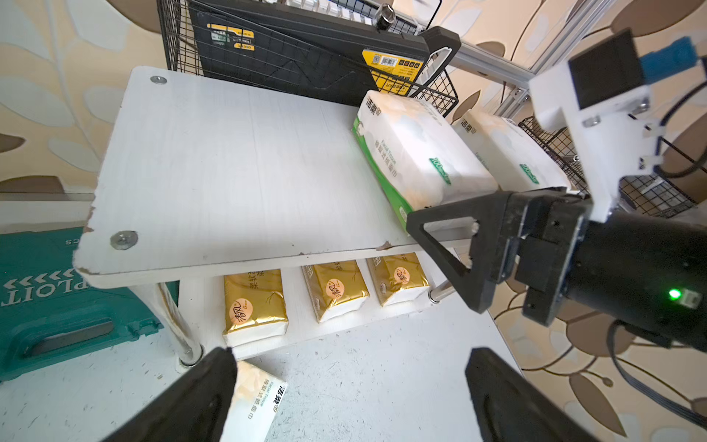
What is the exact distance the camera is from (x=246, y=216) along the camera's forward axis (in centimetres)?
17.6

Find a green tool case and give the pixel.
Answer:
(57,298)

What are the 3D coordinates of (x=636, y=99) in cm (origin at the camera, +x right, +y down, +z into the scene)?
(14.9, -6.0, 12.9)

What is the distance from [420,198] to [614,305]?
0.408 ft

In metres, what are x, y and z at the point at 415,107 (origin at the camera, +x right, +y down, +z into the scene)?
(0.065, -0.108, 0.252)

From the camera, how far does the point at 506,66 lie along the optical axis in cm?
53.6

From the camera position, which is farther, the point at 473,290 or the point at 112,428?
the point at 112,428

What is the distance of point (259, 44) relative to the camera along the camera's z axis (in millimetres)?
240

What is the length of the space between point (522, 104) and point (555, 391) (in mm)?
668

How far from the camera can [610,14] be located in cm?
48.9

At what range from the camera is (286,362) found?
437mm

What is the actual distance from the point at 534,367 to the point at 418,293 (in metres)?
0.430

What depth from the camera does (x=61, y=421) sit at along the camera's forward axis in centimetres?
31.3

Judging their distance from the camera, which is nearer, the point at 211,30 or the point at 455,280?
the point at 455,280

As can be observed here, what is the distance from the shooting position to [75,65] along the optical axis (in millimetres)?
345

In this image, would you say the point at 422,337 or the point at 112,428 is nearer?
the point at 112,428

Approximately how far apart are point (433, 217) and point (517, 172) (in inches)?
6.19

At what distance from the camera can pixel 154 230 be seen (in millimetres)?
148
